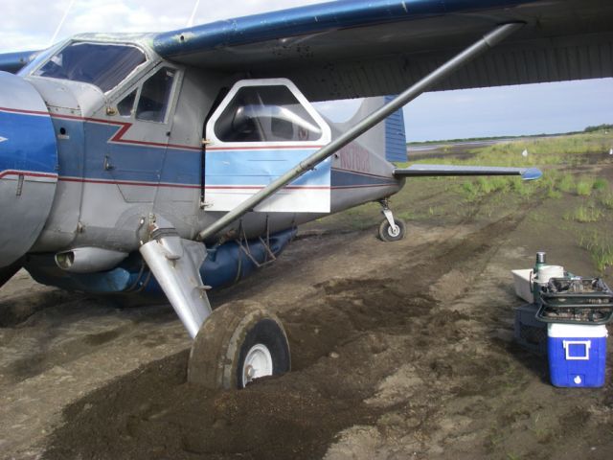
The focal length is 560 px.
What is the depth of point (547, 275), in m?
4.969
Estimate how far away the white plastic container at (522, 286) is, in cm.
619.9
